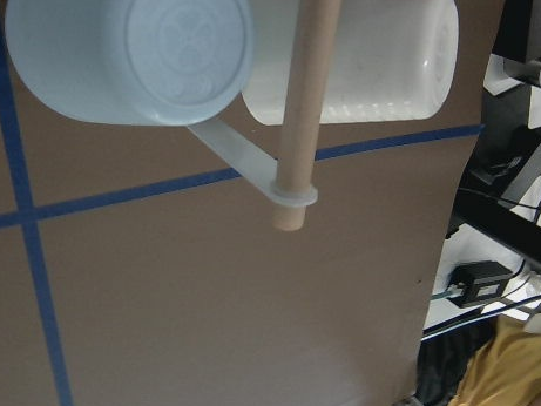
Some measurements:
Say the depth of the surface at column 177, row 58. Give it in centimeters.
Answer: 17.1
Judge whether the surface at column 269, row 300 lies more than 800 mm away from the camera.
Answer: nope
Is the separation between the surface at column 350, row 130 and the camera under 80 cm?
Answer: yep
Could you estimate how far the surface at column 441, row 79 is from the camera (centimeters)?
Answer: 23.3
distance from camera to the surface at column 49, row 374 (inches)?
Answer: 16.0
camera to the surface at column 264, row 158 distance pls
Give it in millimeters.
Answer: 225
